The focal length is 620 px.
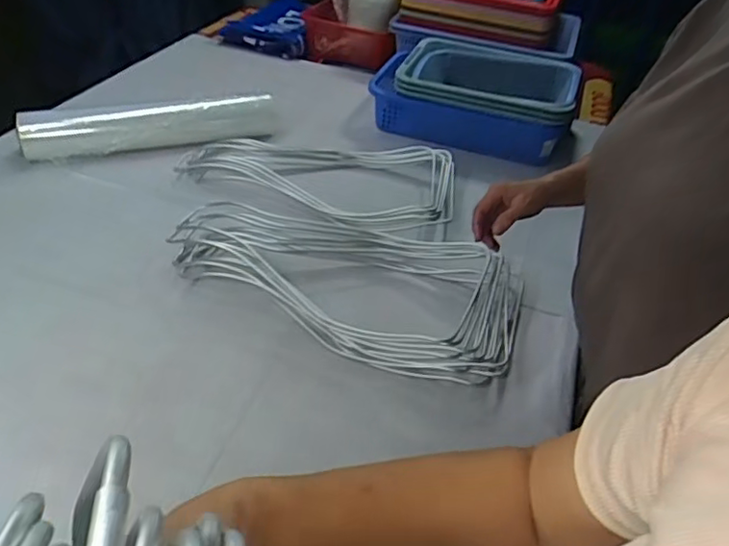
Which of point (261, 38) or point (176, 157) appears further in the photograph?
point (261, 38)

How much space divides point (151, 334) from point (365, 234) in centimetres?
40.2

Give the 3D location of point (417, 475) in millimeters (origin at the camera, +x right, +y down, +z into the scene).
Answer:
(31, 117, 359)

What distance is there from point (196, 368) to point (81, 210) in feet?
1.495

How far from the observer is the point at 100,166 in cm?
126.5

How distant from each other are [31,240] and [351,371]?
1.935 feet

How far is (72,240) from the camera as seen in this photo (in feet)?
3.453

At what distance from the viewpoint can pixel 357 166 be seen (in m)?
1.380

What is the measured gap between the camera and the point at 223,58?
1866 millimetres

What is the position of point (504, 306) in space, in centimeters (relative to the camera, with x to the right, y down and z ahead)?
(22.9, 5.4, 101.8)

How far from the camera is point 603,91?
186.2cm

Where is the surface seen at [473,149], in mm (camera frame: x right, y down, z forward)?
(261, -295, 1489)

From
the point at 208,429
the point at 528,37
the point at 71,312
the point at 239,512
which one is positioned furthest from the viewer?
the point at 528,37

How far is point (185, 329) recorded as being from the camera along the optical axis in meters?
0.923

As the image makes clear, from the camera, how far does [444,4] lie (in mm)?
1787

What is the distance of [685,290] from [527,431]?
12.18 inches

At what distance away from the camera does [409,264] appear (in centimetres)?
108.7

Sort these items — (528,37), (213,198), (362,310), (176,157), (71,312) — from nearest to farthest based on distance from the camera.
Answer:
(71,312), (362,310), (213,198), (176,157), (528,37)

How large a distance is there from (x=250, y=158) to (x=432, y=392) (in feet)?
2.190

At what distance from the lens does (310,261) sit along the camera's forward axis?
1.054 metres

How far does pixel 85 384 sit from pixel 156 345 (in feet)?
0.353

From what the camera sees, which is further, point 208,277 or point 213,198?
point 213,198

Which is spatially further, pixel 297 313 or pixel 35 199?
pixel 35 199
